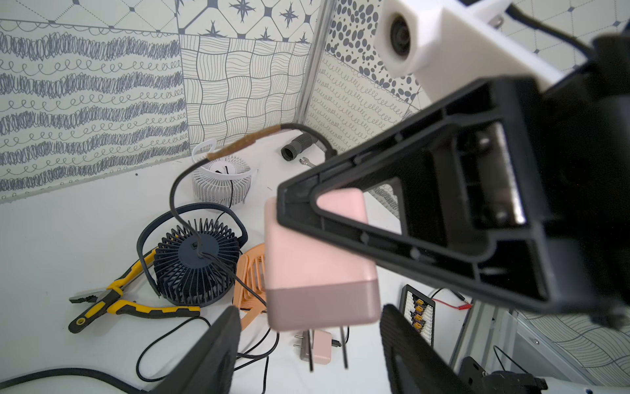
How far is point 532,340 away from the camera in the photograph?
1.631 feet

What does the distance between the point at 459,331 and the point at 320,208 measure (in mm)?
570

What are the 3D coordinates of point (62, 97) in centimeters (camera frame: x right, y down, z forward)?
(-42.5, -15.1, 37.8)

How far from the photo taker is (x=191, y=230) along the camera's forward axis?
37.0cm

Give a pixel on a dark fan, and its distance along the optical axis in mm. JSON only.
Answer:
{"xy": [196, 259], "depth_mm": 350}

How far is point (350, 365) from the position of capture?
1.212ft

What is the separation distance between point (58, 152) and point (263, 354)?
1.692ft

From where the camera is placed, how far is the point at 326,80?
2.370ft

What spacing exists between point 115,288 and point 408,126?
43.9 cm

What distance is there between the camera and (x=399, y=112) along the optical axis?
584mm

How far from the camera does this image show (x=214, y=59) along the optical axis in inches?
20.14

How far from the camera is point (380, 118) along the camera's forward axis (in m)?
0.630

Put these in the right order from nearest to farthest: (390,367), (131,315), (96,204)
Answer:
(390,367), (131,315), (96,204)

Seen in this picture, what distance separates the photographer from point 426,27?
0.105 m

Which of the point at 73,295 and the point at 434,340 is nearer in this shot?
the point at 73,295

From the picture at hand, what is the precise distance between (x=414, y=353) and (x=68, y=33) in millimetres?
561

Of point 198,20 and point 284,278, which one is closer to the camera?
point 284,278

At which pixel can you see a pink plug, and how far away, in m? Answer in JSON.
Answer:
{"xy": [317, 266], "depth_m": 0.079}

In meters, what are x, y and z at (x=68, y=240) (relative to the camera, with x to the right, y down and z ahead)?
(-0.415, 0.077, 0.378)
